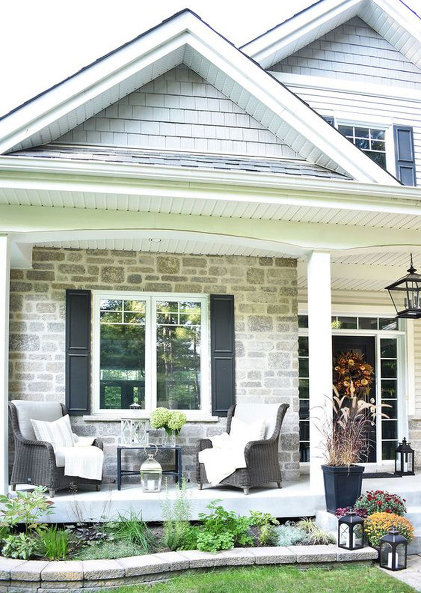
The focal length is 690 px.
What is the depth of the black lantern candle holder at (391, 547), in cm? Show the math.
Edges: (393, 529), (392, 571)
Physical span ≈ 33.8 cm
Apparent span = √((393 − 392)² + (571 − 529)²) = 42 px
Depth = focal length × physical span ÷ apparent span = 690 × 33.8 ÷ 42 = 555.3 cm
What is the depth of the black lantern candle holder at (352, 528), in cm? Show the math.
Edges: (350, 510), (350, 550)
Physical span ≈ 33.9 cm
Apparent span = 550 − 510 = 40 px
Depth = focal length × physical span ÷ apparent span = 690 × 33.9 ÷ 40 = 584.8 cm
